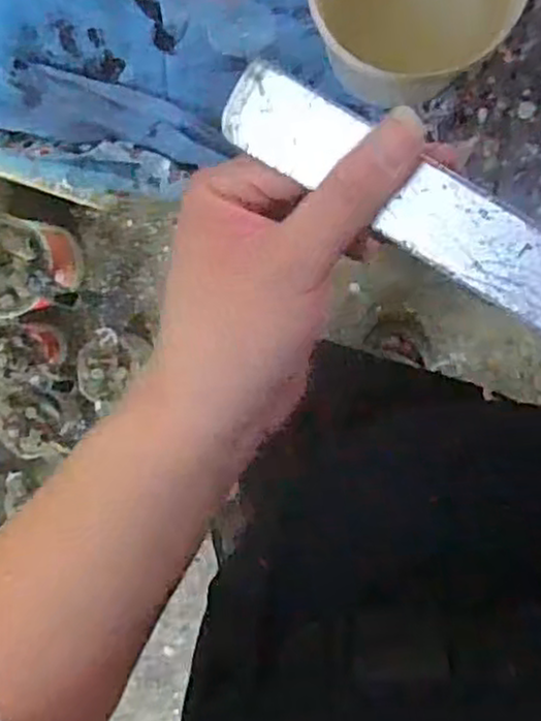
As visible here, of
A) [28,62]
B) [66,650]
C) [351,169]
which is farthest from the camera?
[28,62]

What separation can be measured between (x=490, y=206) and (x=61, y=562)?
225mm

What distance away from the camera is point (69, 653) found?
34.4cm

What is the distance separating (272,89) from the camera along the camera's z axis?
26.9 cm

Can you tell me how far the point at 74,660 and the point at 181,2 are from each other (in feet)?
1.32

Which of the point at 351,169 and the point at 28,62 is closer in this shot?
the point at 351,169

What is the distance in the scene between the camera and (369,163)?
0.25 m

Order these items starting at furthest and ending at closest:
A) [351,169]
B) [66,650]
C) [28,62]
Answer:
[28,62] → [66,650] → [351,169]

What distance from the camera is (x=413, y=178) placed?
0.862 feet

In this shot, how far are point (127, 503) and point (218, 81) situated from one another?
0.30 meters

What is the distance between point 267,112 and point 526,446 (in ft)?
0.76

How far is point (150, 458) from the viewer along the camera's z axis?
0.30 meters

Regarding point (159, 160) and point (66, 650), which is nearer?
point (66, 650)

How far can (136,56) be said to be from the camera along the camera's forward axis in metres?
0.49

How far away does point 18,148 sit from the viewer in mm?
490

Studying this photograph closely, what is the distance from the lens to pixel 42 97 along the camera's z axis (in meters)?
0.48

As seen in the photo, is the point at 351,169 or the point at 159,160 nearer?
the point at 351,169

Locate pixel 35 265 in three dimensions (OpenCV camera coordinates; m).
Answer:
(-0.397, -0.160, 1.220)

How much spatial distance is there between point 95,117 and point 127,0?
0.09 meters

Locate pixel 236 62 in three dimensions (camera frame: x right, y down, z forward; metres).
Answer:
(-0.022, -0.203, 0.483)

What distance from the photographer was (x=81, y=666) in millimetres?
347

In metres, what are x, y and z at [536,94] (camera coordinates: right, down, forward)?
(0.170, -0.171, 0.471)

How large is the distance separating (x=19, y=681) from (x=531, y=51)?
0.45 metres
